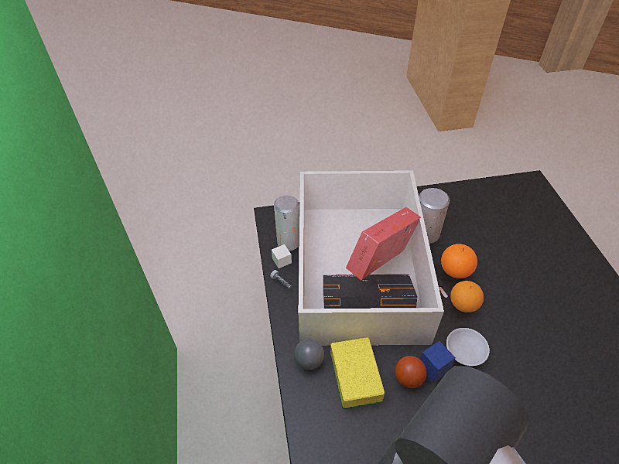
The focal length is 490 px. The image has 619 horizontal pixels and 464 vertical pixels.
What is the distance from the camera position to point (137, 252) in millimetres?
1950

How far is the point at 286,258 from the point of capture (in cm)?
107.5

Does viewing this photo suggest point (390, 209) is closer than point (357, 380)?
No

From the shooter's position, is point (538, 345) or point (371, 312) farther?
point (538, 345)

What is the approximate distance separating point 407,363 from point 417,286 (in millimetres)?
218

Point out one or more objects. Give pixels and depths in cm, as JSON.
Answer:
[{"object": "bowl", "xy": [467, 346], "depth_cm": 95.0}, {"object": "sponge", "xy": [357, 373], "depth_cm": 87.6}, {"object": "can", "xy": [287, 221], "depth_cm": 104.0}, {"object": "block", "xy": [282, 256], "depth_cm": 106.7}]

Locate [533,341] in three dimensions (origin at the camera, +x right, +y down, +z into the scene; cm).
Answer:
(44.3, 21.6, 96.1)

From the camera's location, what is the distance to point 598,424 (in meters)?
0.853

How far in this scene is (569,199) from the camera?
6.982 feet

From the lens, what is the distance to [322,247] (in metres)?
1.123

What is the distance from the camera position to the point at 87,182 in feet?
3.196

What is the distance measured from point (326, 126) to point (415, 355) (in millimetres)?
1742

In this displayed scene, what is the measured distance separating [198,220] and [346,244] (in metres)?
1.092

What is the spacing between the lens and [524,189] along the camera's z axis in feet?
4.101

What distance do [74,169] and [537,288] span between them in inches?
38.12

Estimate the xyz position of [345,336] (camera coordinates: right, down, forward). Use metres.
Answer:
(0.069, 0.201, 0.934)

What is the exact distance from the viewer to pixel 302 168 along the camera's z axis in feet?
7.487

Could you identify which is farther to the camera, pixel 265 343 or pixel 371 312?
pixel 265 343
